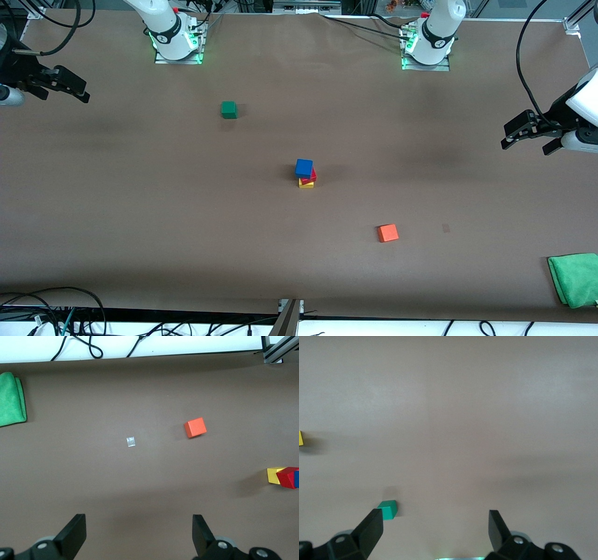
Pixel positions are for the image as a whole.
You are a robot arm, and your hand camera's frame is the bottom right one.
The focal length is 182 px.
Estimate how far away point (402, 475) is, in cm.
63.0
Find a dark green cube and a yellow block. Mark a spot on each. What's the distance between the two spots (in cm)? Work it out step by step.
Dark green cube: pixel (387, 509), depth ≈ 60.4 cm
Yellow block: pixel (300, 437), depth ≈ 60.5 cm
Difference across the image ≈ 38.3 cm
Depth difference = 60.5 − 60.4 = 0.1 cm
Distance = √(difference across the image² + depth difference²) = √(38.3² + 0.1²) = 38.3 cm
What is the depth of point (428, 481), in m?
0.633
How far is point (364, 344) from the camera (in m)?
0.558
